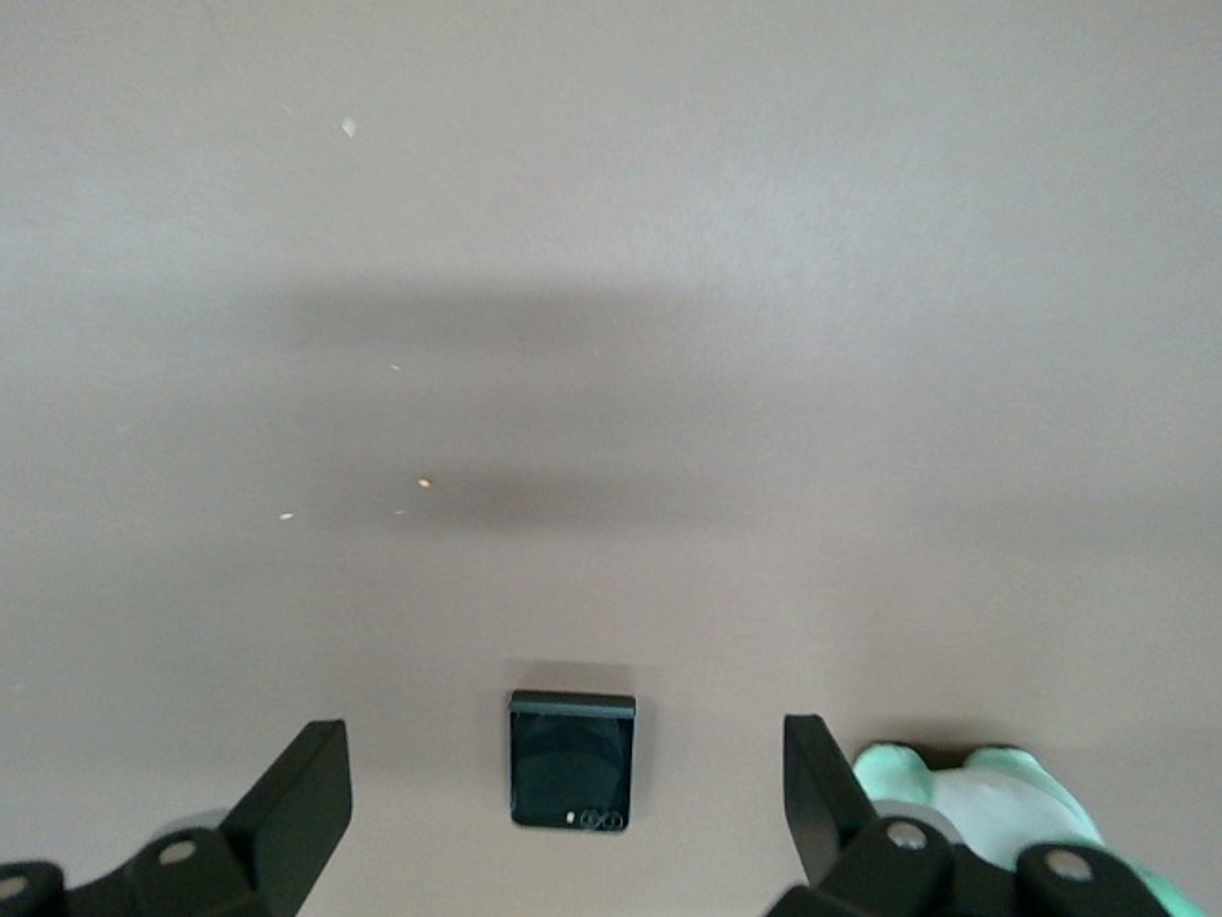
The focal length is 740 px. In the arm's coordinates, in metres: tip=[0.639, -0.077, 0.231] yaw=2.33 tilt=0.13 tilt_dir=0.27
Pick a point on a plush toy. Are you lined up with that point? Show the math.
Plush toy: pixel (999, 803)
Going straight down, the gripper lands at: (616, 474)
Offset right in the picture ≈ 0.188 m
Offset up in the picture ≈ -0.151 m
Picture right, in the arm's axes = (cos(yaw), sin(yaw)) = (cos(2.33), sin(2.33)) = (-0.688, 0.725)
Picture up, in the arm's axes = (-sin(yaw), cos(yaw)) = (-0.725, -0.688)
Move = offset right * picture right + offset up * picture up = 0.188 * (-0.688, 0.725) + (-0.151) * (-0.725, -0.688) = (-0.020, 0.240) m
Target = tip + move = (0.639, -0.077) + (-0.020, 0.240) = (0.619, 0.163) m
Distance to move = sqrt((-0.020)^2 + 0.240^2) = 0.241 m
Lined up (within 0.02 m)? 0.241 >= 0.02, so no
